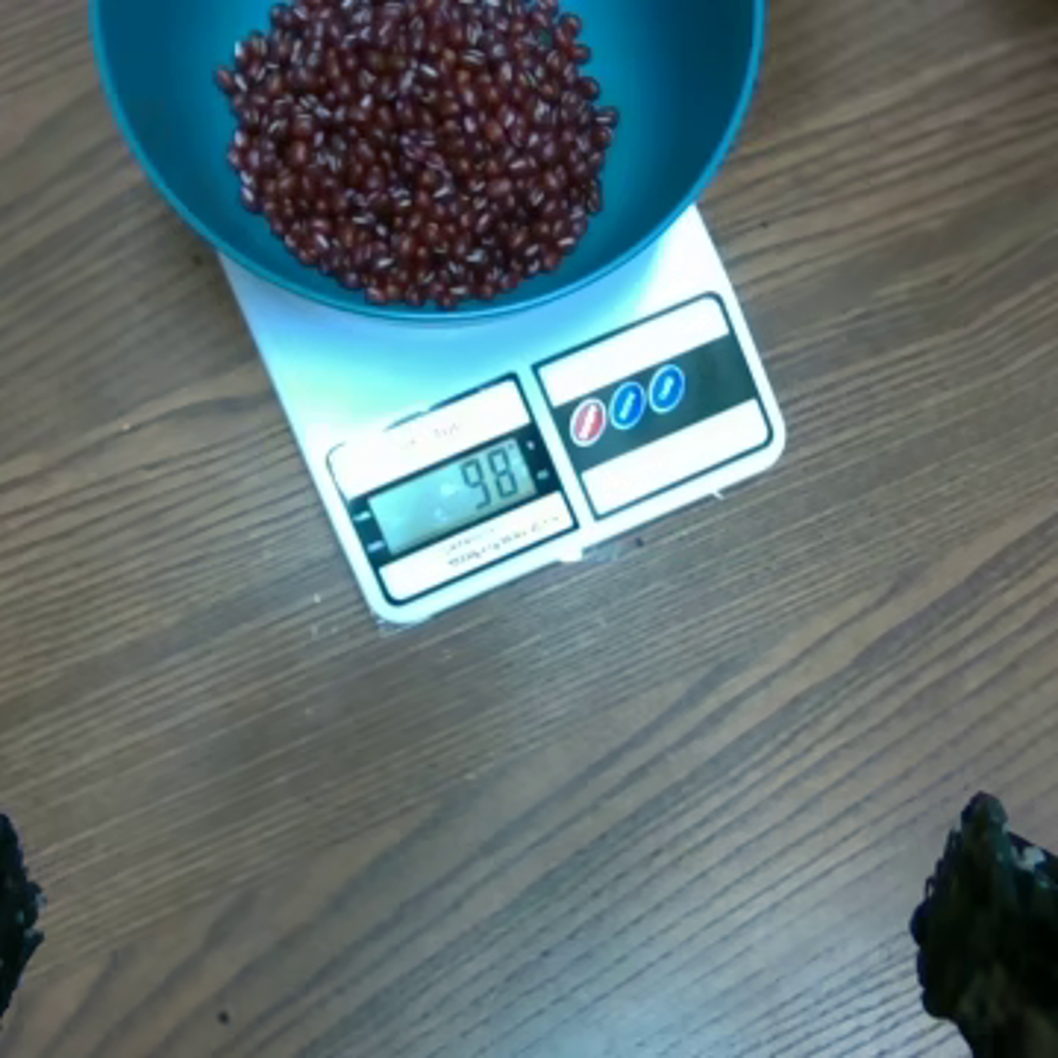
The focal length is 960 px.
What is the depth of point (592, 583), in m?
0.334
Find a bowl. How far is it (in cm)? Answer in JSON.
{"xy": [712, 72], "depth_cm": 26.3}
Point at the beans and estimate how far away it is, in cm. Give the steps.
Pixel: (409, 148)
Edges: (230, 155), (606, 155)
Size in pixels = 606 - 230 = 376 px
Real size ≈ 11.4 cm
Distance from the camera = focal length × real size / size in pixels = 960 × 11.4 / 376 = 29.1 cm
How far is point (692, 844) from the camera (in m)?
0.331
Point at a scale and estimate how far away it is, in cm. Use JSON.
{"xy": [553, 456], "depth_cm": 31.7}
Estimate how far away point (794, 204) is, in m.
0.345
